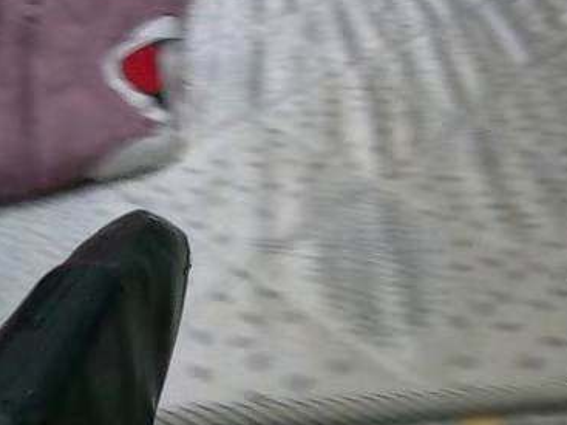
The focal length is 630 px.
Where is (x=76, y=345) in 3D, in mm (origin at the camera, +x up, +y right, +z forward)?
(-14, -21, 66)

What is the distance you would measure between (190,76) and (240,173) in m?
0.11

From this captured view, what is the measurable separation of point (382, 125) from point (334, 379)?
0.20 meters

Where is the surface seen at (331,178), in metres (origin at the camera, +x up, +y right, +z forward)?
(0.019, 0.027, 0.350)

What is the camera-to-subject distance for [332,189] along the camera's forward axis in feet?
1.12

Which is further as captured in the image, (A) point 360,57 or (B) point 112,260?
(A) point 360,57

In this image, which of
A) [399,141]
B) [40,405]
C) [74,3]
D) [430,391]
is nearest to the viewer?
[40,405]

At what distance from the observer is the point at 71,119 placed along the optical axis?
1.088ft

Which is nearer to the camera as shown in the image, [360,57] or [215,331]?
[215,331]

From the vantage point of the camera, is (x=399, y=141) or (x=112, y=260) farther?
(x=399, y=141)

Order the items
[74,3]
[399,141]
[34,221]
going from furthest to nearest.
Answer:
[74,3] > [399,141] > [34,221]

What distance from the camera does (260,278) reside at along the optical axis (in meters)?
0.29

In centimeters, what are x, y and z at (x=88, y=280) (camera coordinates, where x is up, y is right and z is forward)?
(-0.8, -2.2, 7.5)

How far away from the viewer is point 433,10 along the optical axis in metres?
0.55

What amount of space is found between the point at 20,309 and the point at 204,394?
17.7 centimetres

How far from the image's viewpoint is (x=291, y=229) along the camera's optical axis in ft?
1.03

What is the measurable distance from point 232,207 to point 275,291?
2.42 inches

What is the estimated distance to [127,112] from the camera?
0.35 meters

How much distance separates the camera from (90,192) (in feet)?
1.07

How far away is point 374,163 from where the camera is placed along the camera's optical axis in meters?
0.36

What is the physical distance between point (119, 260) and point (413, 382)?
19.3 centimetres

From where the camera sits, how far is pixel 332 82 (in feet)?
1.43

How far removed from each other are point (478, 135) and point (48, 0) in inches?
11.64
